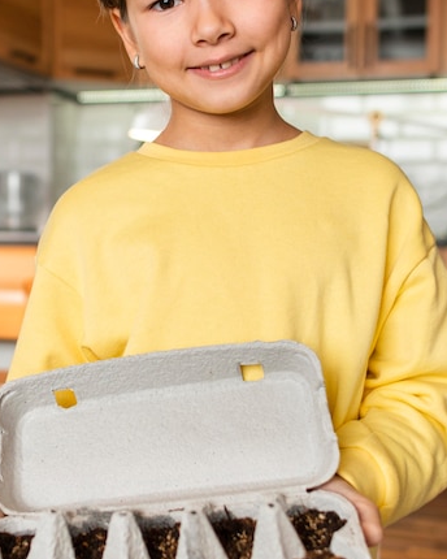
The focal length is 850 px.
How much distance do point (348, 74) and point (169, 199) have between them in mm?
3466

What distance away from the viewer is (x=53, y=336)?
2.83 feet

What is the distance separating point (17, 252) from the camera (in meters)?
3.43

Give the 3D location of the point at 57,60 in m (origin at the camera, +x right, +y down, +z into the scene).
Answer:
(-0.84, -1.11, 4.30)

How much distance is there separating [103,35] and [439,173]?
1866mm

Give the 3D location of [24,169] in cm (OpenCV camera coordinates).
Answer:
(-109, -60, 462)

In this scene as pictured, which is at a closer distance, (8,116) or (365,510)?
(365,510)

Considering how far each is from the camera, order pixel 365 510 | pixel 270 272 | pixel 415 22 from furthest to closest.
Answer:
pixel 415 22 → pixel 270 272 → pixel 365 510

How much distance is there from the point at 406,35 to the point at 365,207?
3.45 meters

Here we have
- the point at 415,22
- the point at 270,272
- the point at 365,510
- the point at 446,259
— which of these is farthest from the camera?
the point at 415,22

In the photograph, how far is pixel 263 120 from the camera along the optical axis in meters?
0.90

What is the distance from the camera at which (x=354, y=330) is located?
2.70 ft

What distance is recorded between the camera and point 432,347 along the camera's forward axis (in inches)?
32.7

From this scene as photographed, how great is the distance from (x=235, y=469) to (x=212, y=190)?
0.91 feet

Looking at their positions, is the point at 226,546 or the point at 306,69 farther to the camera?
the point at 306,69

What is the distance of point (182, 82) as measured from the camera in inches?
33.4

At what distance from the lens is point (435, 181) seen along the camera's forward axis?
4.34 metres

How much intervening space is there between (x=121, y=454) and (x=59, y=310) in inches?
7.3

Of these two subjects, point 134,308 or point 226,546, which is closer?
point 226,546

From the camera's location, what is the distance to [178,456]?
0.76m

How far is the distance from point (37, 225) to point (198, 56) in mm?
3787

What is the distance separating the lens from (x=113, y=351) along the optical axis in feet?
2.84

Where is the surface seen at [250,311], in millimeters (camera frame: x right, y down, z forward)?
(25, 30, 814)
